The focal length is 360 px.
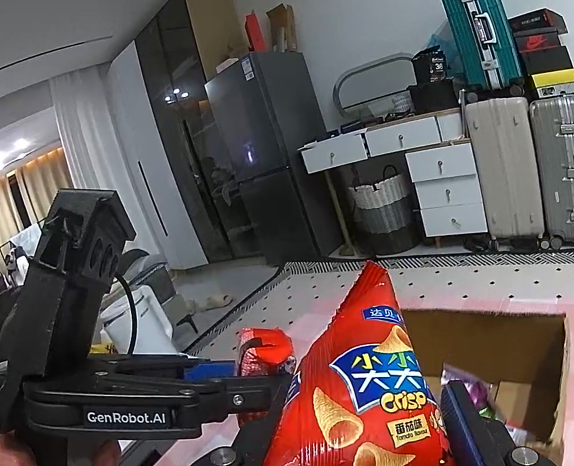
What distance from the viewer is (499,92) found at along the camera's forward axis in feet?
4.478

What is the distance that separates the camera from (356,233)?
2.140m

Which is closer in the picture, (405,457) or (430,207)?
(405,457)

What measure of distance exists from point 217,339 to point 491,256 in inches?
57.61

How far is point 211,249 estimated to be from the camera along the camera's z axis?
3.042 m

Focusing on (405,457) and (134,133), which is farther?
(134,133)

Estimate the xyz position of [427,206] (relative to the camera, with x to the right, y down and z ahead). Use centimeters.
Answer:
(71.4, -15.3, 174.1)

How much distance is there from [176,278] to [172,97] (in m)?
1.664

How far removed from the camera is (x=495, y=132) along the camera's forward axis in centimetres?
138.6

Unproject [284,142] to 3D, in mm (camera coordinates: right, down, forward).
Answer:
(-32, -535, 2058)

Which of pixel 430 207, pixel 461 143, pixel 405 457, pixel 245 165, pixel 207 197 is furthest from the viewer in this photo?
pixel 207 197

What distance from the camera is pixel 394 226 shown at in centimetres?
191.6

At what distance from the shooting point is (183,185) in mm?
2947

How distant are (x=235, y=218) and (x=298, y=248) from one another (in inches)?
25.06

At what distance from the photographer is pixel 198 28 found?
2.203 metres

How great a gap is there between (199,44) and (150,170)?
4.380 ft

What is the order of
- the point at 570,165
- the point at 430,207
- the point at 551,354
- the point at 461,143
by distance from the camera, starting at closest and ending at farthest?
the point at 551,354 < the point at 570,165 < the point at 461,143 < the point at 430,207

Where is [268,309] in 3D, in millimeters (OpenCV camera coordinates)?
(-106, 407, 1901)

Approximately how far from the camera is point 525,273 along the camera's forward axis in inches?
49.92

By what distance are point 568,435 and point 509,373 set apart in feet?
0.325

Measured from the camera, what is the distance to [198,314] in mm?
2223

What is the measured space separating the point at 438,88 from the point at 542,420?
1.635 meters

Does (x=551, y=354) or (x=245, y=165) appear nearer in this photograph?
(x=551, y=354)
